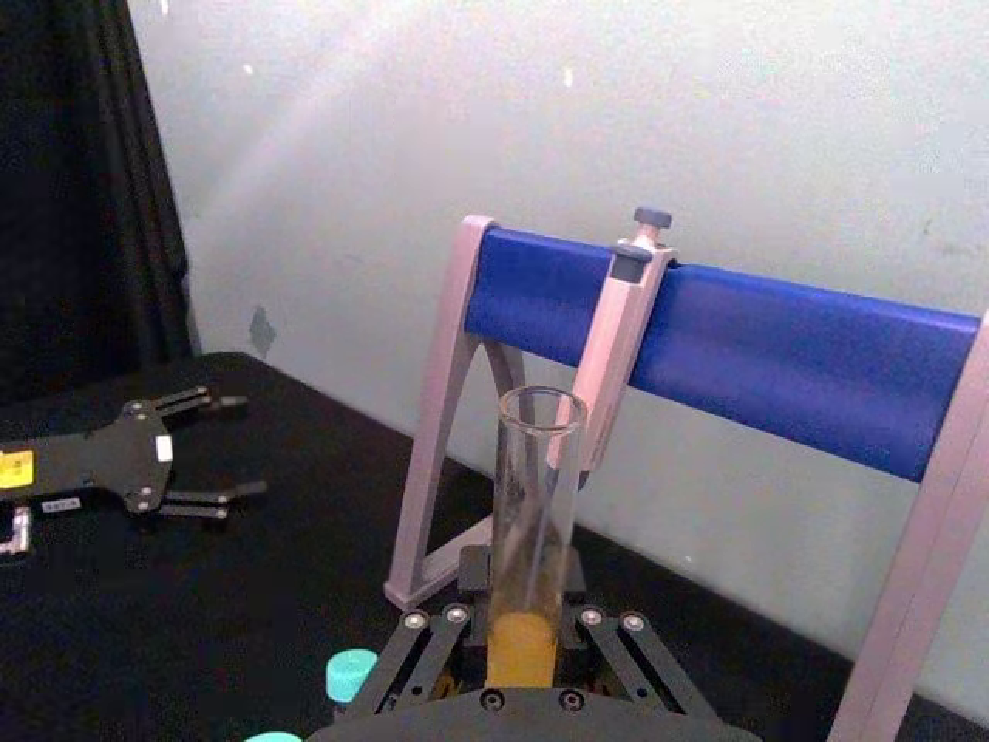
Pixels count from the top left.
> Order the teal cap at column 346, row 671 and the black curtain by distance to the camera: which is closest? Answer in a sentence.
Pretty sure it's the teal cap.
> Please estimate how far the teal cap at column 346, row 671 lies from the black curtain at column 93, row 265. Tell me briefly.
approx 34.3 inches
